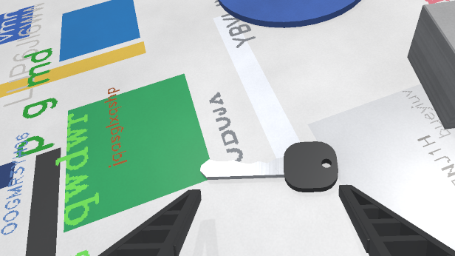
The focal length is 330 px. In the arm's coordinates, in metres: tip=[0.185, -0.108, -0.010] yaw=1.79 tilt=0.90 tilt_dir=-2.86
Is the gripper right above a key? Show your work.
Key: at (290, 167)
Where the gripper would land if lowered vertically: (271, 202)
Gap right in the picture: about 0.008 m
Gap up in the picture: about 0.013 m
Picture right, in the arm's axes = (cos(yaw), sin(yaw)) = (cos(1.79), sin(1.79)) = (-0.217, 0.976)
Picture up, in the arm's axes = (-sin(yaw), cos(yaw)) = (-0.976, -0.217)
Move = gap right * picture right + gap up * picture up = 0.008 * (-0.217, 0.976) + 0.013 * (-0.976, -0.217) = (-0.014, 0.005) m
New position = tip + move = (0.185, -0.108) + (-0.014, 0.005) = (0.171, -0.103) m
Length of the move = sqrt((-0.014)^2 + 0.005^2) = 0.015 m
Lined up (within 0.02 m)? 0.015 < 0.02, so yes
